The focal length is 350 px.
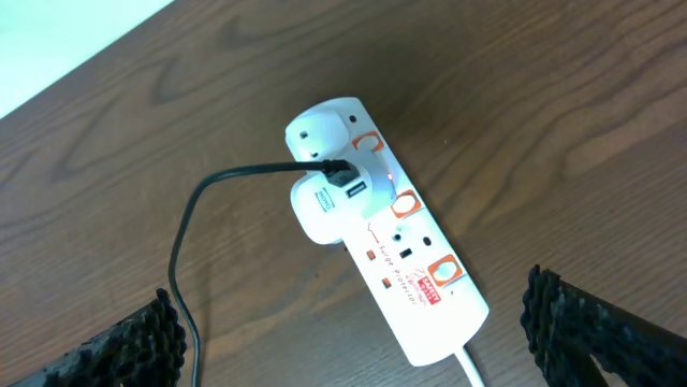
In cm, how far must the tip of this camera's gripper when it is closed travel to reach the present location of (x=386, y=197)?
14.0

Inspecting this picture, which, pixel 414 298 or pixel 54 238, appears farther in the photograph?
pixel 54 238

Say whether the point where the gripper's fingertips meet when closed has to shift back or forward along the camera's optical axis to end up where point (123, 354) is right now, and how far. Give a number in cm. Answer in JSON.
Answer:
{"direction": "back", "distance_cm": 2.0}

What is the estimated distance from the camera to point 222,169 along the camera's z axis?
12.59 inches

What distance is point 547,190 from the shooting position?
0.839ft

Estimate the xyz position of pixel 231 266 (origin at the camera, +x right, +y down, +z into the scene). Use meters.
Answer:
(-0.094, 0.064, 0.301)

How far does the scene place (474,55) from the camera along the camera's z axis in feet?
0.936

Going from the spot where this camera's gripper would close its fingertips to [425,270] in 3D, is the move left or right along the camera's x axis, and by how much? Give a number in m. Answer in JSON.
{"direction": "right", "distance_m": 0.059}

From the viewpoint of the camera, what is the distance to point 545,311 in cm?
8.0

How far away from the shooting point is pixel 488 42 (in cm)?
28.5

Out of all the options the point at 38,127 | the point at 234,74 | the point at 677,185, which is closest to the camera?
the point at 677,185

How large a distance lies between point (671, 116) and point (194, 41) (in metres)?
0.411

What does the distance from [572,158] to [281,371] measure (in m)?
0.276

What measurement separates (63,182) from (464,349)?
0.412 m

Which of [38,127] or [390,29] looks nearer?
[390,29]

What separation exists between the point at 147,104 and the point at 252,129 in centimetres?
12.4

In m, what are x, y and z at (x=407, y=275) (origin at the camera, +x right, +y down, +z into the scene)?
(0.047, 0.058, 0.243)

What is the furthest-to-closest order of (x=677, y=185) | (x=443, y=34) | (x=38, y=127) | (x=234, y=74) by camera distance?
(x=38, y=127)
(x=234, y=74)
(x=443, y=34)
(x=677, y=185)

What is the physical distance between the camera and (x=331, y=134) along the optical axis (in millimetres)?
269

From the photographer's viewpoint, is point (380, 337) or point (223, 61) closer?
point (380, 337)

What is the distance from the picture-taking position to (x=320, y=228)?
231mm

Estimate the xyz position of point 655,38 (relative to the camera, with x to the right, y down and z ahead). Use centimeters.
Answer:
(23.5, -11.4, 25.7)

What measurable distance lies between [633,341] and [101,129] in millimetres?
435

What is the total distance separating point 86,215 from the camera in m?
0.346

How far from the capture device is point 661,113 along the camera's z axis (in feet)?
0.812

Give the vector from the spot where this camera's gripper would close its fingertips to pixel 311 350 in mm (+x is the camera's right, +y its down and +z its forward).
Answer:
(-22, 90, 178)

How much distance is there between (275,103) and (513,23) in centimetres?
21.3
